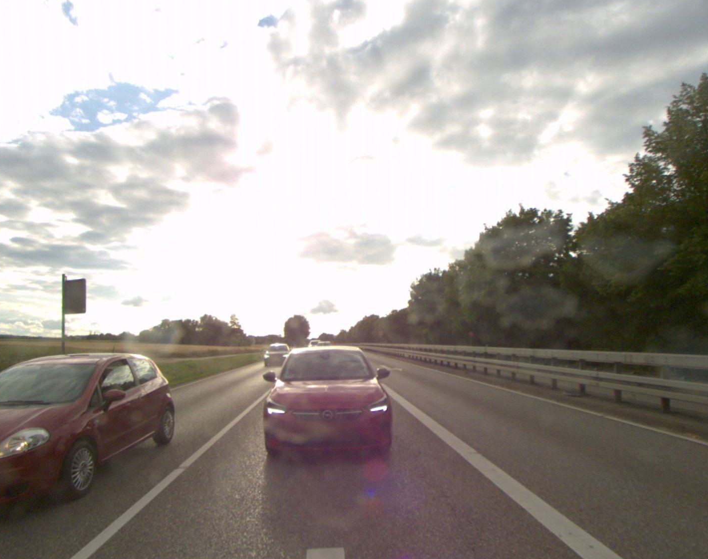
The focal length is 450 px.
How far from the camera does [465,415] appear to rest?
944 centimetres

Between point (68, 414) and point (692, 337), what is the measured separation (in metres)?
28.4

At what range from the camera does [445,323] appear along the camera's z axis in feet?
225

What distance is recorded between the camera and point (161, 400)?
646 cm

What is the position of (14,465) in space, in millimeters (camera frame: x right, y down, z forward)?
(-3042, 1651, 3643)

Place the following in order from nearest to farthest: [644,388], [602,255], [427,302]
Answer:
[644,388], [602,255], [427,302]

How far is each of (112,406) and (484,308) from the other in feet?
146

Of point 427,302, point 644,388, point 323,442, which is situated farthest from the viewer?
point 427,302

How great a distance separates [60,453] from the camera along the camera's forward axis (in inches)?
157

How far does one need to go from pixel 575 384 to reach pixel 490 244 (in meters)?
34.9

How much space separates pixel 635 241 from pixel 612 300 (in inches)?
302

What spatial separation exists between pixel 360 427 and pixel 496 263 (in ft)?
145

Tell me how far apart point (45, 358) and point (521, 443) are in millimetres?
26769

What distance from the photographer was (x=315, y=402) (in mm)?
5632

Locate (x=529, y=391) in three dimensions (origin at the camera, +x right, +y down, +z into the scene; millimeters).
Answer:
(4701, 3109, 12371)

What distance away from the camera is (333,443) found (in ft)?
17.2

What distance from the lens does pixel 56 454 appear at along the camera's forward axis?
393 centimetres

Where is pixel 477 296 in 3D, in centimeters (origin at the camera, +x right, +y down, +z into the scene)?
(1156, 192, 4444)

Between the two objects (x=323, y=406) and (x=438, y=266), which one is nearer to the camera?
(x=323, y=406)

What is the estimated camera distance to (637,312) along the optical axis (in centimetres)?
2828

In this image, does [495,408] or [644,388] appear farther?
[495,408]

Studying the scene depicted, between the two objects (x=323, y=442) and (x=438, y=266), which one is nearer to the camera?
(x=323, y=442)

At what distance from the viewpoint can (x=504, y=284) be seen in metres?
39.8
